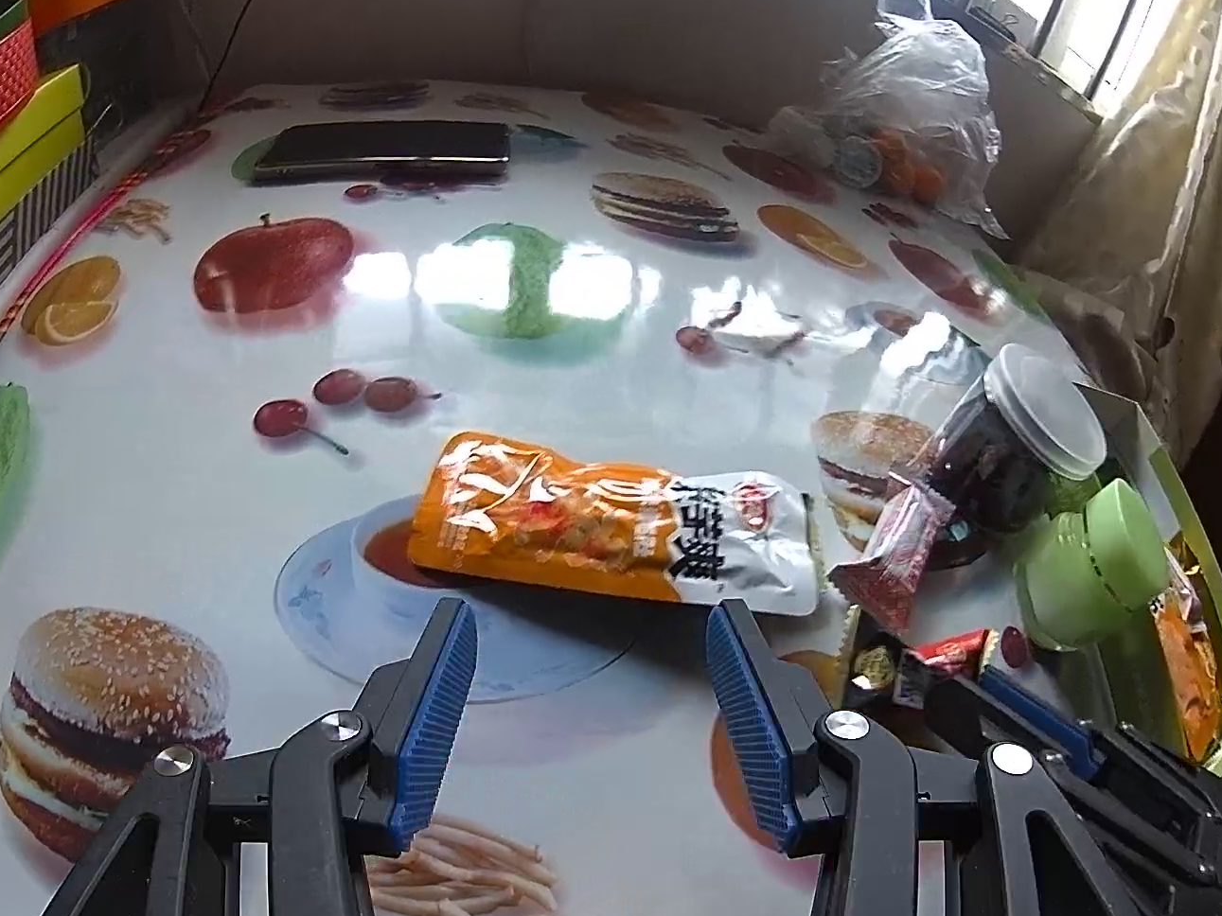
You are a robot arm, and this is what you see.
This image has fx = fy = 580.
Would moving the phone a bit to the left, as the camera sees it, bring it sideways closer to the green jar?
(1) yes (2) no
2
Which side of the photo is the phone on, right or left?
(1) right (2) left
2
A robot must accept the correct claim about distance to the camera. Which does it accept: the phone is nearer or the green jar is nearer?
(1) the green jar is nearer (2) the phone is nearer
1
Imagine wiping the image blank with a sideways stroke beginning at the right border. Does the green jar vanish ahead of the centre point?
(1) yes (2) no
1
